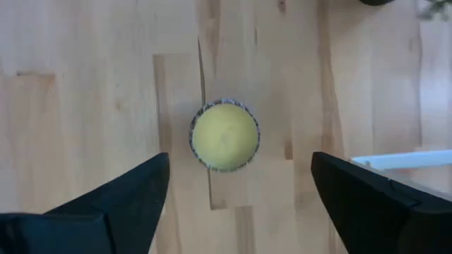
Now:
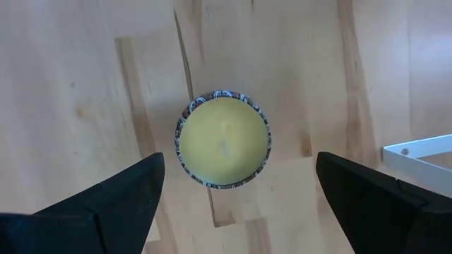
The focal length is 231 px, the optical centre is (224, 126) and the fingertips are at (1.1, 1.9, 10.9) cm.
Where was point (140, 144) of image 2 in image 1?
[160, 137]
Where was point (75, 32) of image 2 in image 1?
[124, 48]
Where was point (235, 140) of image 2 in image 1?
[234, 136]
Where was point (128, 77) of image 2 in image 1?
[158, 84]
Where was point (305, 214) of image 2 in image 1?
[284, 206]
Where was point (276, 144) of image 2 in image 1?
[264, 144]
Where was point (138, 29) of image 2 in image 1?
[170, 50]
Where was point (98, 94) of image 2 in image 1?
[134, 94]
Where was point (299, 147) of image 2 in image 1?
[283, 151]
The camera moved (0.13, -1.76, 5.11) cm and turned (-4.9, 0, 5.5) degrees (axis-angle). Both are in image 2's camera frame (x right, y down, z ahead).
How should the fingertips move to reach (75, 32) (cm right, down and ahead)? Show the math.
Same point in image 1: (124, 48)
Lens distortion: small
Without the rotation = (124, 48) rotated by (4.9, 0, -5.5) degrees = (113, 36)
Parallax in x = 113 - 75 = 38 px
Pixels from centre = 113 - 224 = -111 px
Depth = (focal length · move right - pixels from centre · move ahead) / parallax = (231 · 0.13 - (-111) · 5.11) / 38 = (30.03 - (-567.21)) / 38 = 597.24 / 38 = 15.7 cm
Right of the camera = (x - centre x) · depth / focal length = (75 - 224) · 15.7 / 231 = -10.1 cm
Down from the camera = (y - centre y) · depth / focal length = (32 - 126) · 15.7 / 231 = -6.4 cm
Offset = (right, down, depth) - fingertips = (-10.1, -6.4, 15.7) - (1.1, 1.9, 10.9) = (-11.2, -8.3, 4.8) cm
Between the fingers? no
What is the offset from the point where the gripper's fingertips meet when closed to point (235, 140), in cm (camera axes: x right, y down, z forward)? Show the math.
Same point in image 1: (234, 136)
Lens distortion: small
Without the rotation = (234, 136) rotated by (4.9, 0, -5.5) degrees = (234, 115)
Parallax in y = 115 - 140 = -25 px
Pixels from centre = 115 - 126 = -11 px
Depth = (focal length · move down - pixels from centre · move ahead) / parallax = (231 · (-1.76) - (-11) · 5.11) / (-25) = (-406.56 - (-56.21)) / (-25) = -350.35 / (-25) = 14.0 cm
Right of the camera = (x - centre x) · depth / focal length = (235 - 224) · 14.0 / 231 = 0.7 cm
Down from the camera = (y - centre y) · depth / focal length = (140 - 126) · 14.0 / 231 = 0.8 cm
Offset = (right, down, depth) - fingertips = (0.7, 0.8, 14.0) - (1.1, 1.9, 10.9) = (-0.4, -1.1, 3.1) cm
Between the fingers? no
